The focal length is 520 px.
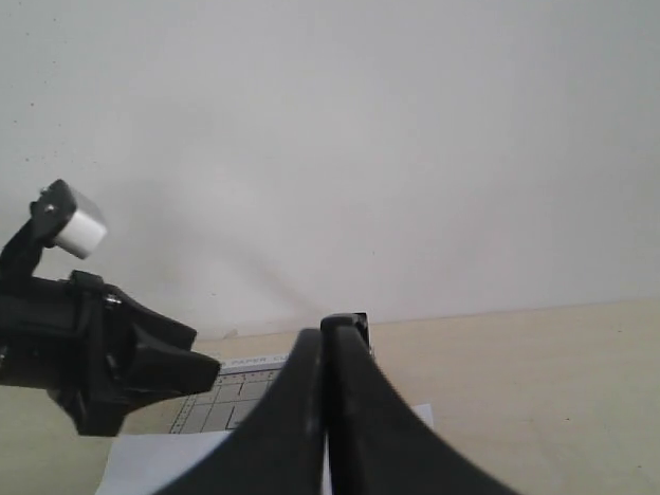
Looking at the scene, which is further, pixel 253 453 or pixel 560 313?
pixel 560 313

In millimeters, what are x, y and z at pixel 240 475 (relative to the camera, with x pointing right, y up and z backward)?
(-11, -28, -65)

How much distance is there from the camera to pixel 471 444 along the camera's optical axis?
1.510 ft

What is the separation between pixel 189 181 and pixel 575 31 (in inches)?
18.58

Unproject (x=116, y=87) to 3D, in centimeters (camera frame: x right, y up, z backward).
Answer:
(-25.1, 18.9, -61.3)

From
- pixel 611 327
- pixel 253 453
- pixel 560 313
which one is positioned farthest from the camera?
pixel 560 313

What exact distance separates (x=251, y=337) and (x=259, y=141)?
0.875ft

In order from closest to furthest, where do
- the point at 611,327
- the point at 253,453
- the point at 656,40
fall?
the point at 253,453
the point at 656,40
the point at 611,327

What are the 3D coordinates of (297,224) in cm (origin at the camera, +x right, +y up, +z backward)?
(-4.1, 2.9, -65.6)

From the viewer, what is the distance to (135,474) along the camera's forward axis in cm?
42.7

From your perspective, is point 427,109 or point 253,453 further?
point 427,109

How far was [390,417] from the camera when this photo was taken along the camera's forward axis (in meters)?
0.08

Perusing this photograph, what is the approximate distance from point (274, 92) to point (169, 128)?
136 millimetres

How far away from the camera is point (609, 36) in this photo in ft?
1.81

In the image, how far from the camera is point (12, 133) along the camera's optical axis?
0.64 metres

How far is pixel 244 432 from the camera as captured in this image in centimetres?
7.6

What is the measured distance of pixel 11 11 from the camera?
0.59 meters

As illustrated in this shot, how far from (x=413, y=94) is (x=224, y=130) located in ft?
0.74

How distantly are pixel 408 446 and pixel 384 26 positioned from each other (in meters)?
0.56

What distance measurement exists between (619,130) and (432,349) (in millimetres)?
326

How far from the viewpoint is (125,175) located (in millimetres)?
651

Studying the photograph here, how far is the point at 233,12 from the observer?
0.57 metres

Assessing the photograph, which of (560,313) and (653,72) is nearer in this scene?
(653,72)
